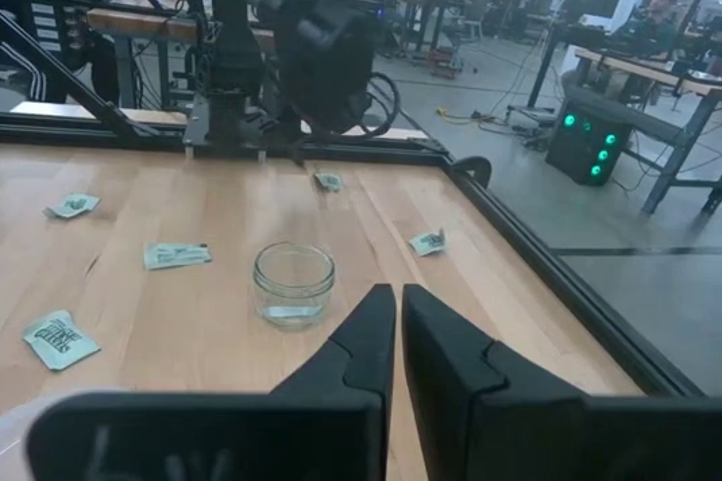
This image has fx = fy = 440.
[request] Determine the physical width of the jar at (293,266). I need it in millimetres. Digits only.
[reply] 65
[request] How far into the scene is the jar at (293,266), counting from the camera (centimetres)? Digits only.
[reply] 40.0
